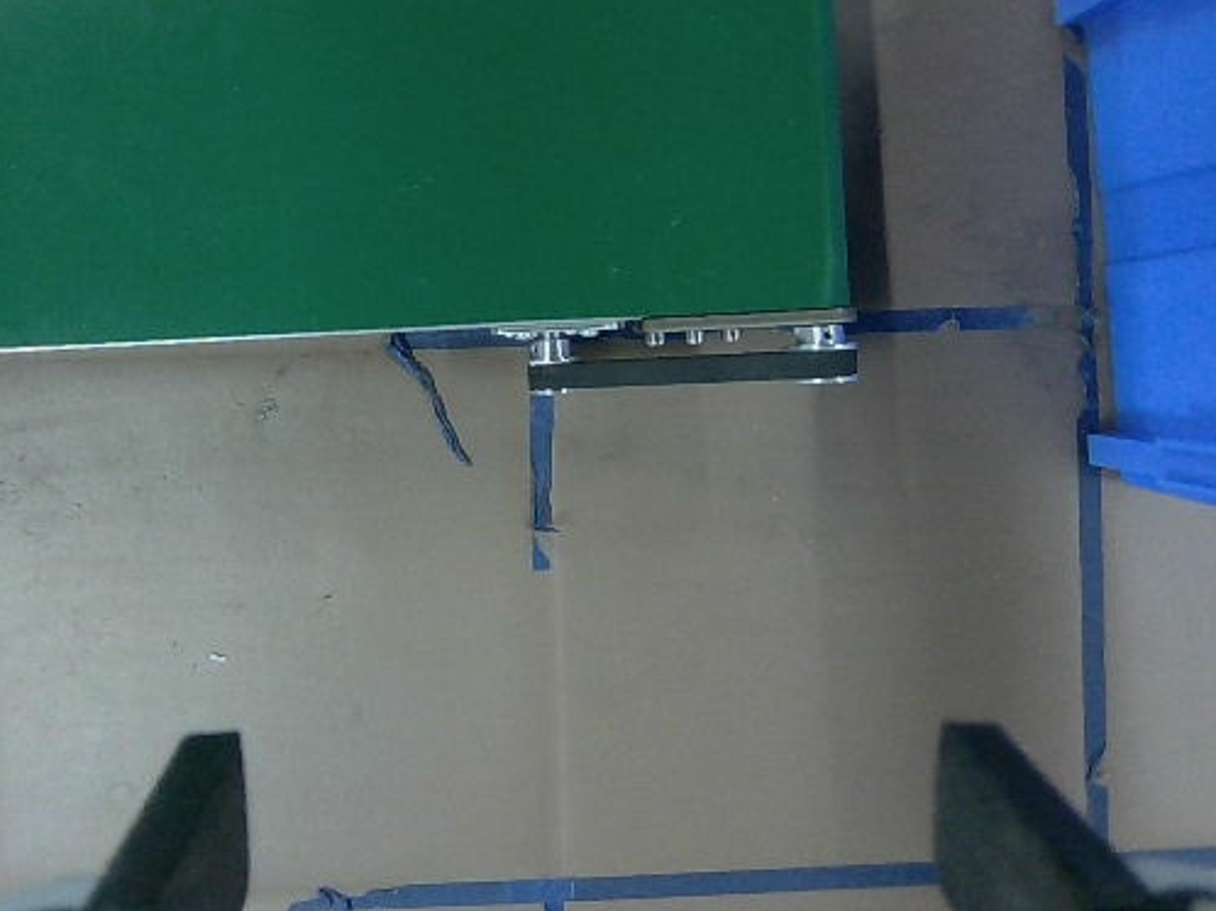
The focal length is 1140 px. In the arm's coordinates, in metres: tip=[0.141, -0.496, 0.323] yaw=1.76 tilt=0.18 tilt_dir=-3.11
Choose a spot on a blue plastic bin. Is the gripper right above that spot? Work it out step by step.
Blue plastic bin: at (1170, 1)
Going straight down, the gripper lands at: (512, 531)
Offset right in the image ≈ 0.249 m
Offset up in the image ≈ 0.198 m
Image right, in the arm's axes = (cos(yaw), sin(yaw)) = (cos(1.76), sin(1.76)) = (-0.188, 0.982)
Image up, in the arm's axes = (-sin(yaw), cos(yaw)) = (-0.982, -0.188)
Move = offset right · image right + offset up · image up = 0.249 · (-0.188, 0.982) + 0.198 · (-0.982, -0.188) = (-0.241, 0.207) m
Target = tip + move = (0.141, -0.496) + (-0.241, 0.207) = (-0.100, -0.289) m
Distance to move = √((-0.241)² + 0.207²) = 0.318 m
Lined up (within 0.02 m)? 0.318 ≥ 0.02, so no
